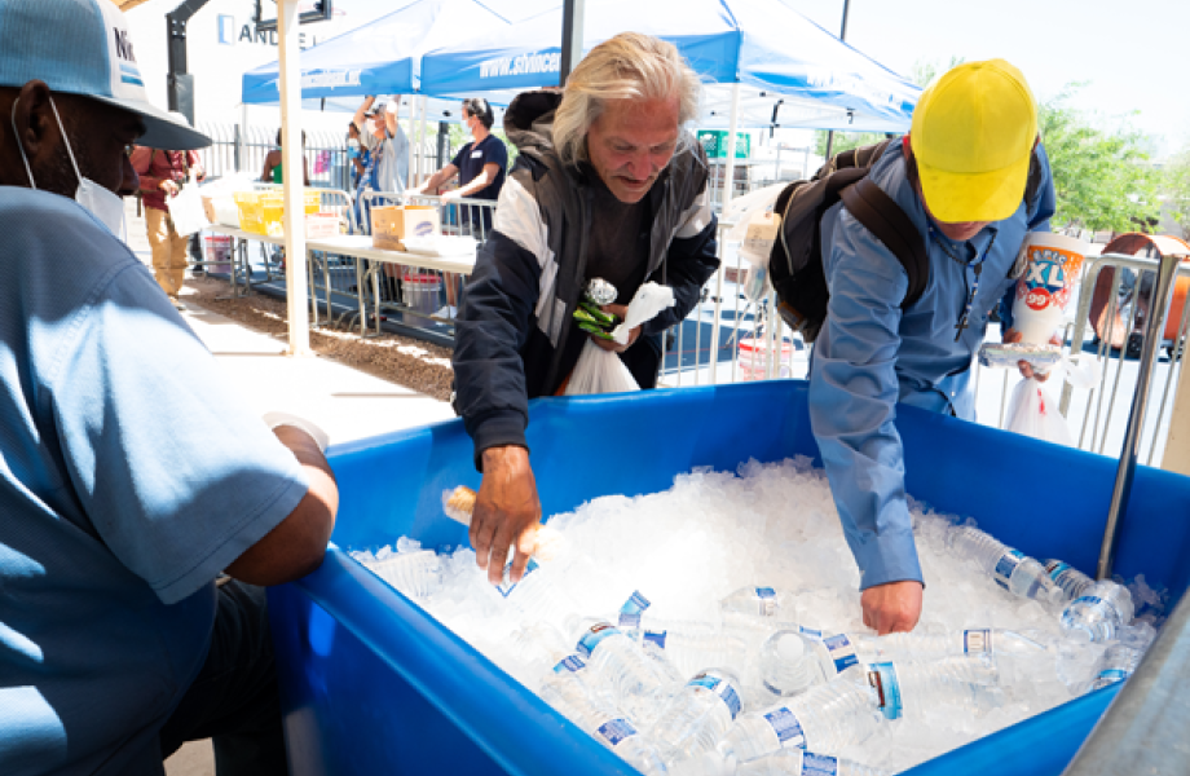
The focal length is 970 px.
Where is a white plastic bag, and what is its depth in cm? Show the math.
Pixel: (609, 362)
Edges: (581, 395), (662, 286)
Size in pixels = √((662 - 581)² + (395 - 286)²) = 136 px
True size ≈ 22.6 cm
Depth = focal length × true size / size in pixels = 970 × 22.6 / 136 = 161.2 cm
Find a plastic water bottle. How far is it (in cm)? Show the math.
Pixel: (956, 643)
Edges: (858, 643), (1044, 643)
Size in pixels = 1044 - 858 = 186 px
True size ≈ 22.3 cm
Depth = focal length × true size / size in pixels = 970 × 22.3 / 186 = 116.3 cm
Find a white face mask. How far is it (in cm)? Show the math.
Pixel: (86, 188)
Edges: (13, 102), (126, 230)
Size in pixels = √((126 - 13)² + (230 - 102)²) = 171 px
True size ≈ 16.9 cm
Depth = focal length × true size / size in pixels = 970 × 16.9 / 171 = 95.9 cm
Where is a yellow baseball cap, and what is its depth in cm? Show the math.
Pixel: (974, 141)
Edges: (962, 221), (988, 60)
Size in pixels = √((988 - 962)² + (221 - 60)²) = 163 px
True size ≈ 20.1 cm
Depth = focal length × true size / size in pixels = 970 × 20.1 / 163 = 119.6 cm
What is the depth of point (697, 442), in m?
1.699
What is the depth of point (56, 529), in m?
0.831
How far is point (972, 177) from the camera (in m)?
1.192
